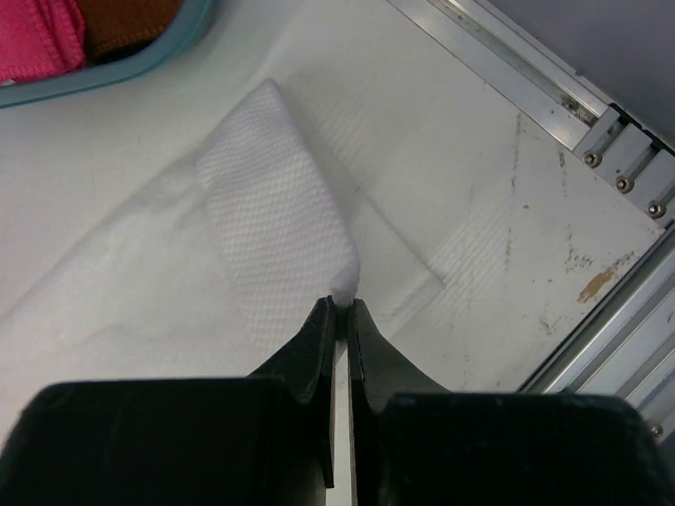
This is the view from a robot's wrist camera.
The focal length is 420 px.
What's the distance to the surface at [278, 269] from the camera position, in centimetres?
24.5 centimetres or so.
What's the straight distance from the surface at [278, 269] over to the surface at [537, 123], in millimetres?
The distance is about 202 millimetres.
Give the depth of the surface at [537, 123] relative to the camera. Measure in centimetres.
28.4 centimetres, roughly.
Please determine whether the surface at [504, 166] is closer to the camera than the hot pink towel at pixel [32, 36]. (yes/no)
No.
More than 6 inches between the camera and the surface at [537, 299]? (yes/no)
Yes.
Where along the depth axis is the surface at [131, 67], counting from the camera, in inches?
That's 8.8 inches.
